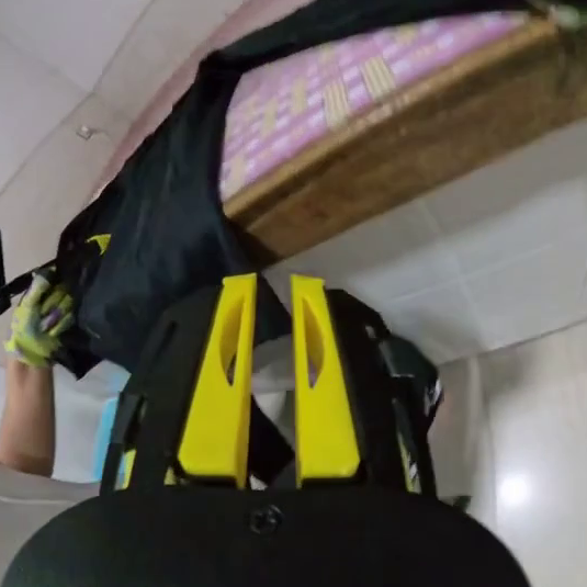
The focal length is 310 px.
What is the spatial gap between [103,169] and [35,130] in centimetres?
59.0

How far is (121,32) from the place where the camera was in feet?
4.609

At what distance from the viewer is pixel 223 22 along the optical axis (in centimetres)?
143.4

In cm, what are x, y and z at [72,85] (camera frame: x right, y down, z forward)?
(-168.5, -159.1, 164.9)

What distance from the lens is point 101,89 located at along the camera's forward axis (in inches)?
69.67

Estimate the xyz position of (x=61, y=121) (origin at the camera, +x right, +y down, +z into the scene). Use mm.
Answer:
(-1640, -1213, 1593)

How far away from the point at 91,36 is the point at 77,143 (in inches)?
31.46

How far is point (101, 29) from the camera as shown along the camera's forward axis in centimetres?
135.1

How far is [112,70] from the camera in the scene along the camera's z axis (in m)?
1.650

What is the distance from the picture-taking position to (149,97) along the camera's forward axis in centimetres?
188.3

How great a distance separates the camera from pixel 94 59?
1546 millimetres

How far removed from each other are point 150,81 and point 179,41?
39.8cm

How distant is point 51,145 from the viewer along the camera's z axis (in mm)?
1533

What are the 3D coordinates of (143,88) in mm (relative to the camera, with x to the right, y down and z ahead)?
(-1108, -1521, 1812)

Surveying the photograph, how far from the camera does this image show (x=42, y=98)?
57.54 inches
